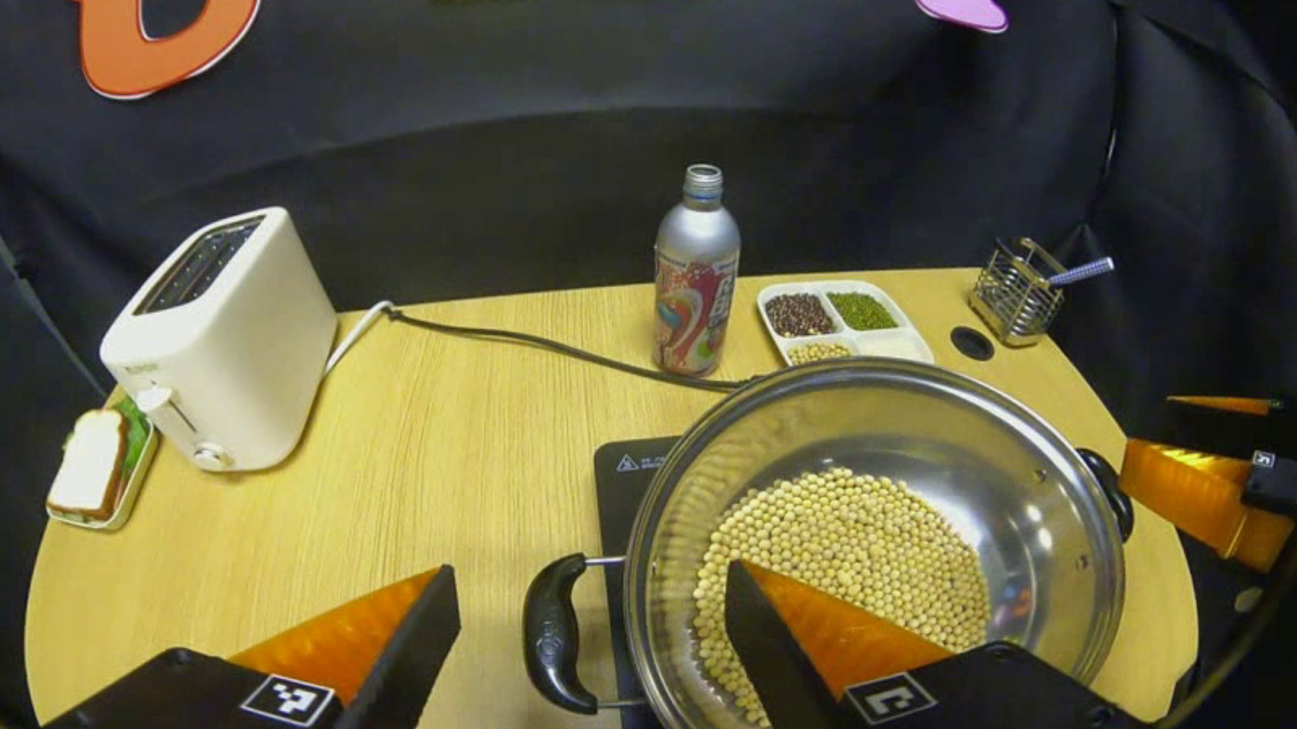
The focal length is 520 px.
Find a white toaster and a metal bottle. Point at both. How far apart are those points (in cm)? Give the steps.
White toaster: at (221, 334), depth ≈ 27.1 cm
Metal bottle: at (695, 237), depth ≈ 33.7 cm
Offset in the image plane ≈ 32.0 cm
Depth offset = 33.7 - 27.1 = 6.6 cm
Total distance = √(offset in the image plane² + depth offset²) = √(32.0² + 6.6²) = 32.7 cm
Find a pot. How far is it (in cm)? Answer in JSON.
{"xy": [897, 420], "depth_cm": 26.3}
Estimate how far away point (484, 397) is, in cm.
42.0
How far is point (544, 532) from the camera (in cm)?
32.7
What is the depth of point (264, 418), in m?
0.324
